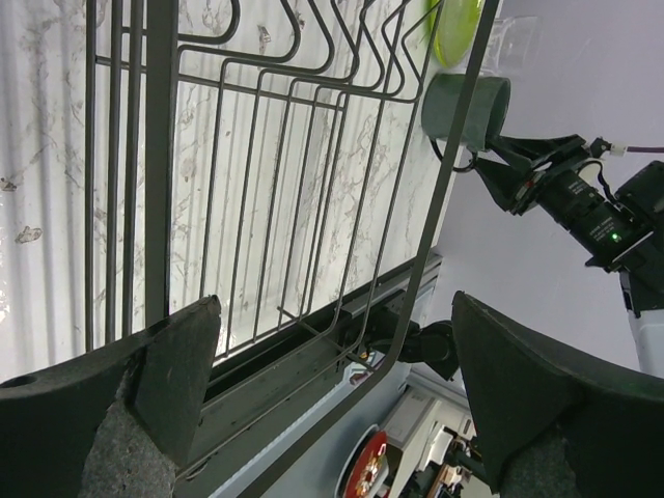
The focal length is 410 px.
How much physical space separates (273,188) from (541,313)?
65.7 centimetres

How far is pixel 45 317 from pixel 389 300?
0.488m

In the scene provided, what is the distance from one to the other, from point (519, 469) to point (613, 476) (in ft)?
0.104

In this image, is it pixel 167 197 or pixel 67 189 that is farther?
pixel 67 189

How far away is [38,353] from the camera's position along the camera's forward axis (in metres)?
0.211

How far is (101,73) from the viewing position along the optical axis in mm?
192

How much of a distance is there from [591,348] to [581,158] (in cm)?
43.6

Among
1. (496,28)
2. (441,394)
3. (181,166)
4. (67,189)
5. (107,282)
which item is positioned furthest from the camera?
(441,394)

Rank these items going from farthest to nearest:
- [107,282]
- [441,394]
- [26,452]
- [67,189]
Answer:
1. [441,394]
2. [107,282]
3. [67,189]
4. [26,452]

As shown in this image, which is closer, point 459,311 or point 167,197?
point 167,197

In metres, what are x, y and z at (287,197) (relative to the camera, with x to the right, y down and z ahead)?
(-0.043, -0.045, 0.348)

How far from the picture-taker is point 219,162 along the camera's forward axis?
271 mm

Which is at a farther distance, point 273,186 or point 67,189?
point 273,186

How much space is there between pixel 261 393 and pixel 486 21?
37.9 cm

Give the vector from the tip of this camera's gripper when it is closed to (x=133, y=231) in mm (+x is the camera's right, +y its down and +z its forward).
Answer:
(-111, -29, 73)

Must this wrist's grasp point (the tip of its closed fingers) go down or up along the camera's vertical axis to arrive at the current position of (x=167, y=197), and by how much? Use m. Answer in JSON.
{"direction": "up", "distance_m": 0.033}

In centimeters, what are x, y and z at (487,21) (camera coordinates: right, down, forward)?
(10.4, -16.1, 28.2)

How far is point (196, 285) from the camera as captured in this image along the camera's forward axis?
0.291 m

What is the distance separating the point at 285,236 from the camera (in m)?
0.364

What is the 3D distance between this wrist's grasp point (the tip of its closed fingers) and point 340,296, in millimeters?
286

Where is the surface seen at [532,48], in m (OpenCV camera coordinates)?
(0.270, -0.281, 0.559)

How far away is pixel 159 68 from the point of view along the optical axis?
9.9 cm

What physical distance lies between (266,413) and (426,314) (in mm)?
558

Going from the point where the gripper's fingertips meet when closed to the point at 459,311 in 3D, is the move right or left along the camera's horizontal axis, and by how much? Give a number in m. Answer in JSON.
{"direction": "right", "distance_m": 0.042}

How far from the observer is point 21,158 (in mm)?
177

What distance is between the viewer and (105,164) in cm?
20.8

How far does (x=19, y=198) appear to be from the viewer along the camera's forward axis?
0.181 meters
